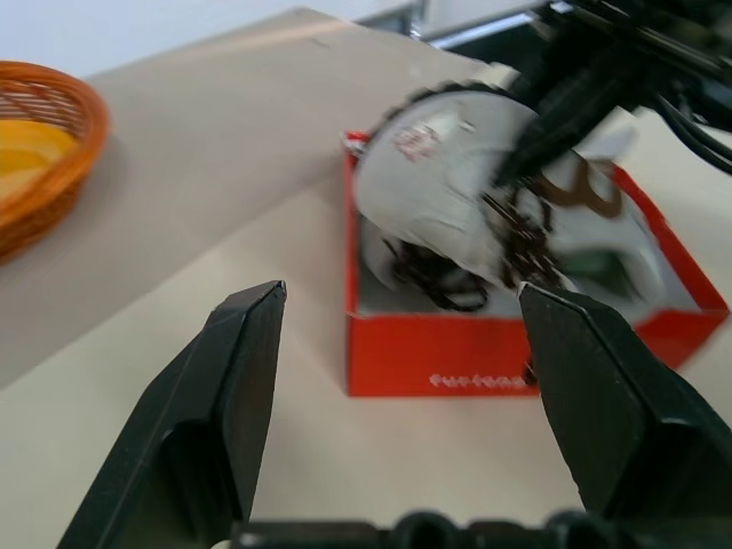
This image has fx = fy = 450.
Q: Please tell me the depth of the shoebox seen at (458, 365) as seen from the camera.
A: 250 millimeters
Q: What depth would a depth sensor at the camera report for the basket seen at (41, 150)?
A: 393 millimeters
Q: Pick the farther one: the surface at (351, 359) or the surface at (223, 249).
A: the surface at (223, 249)
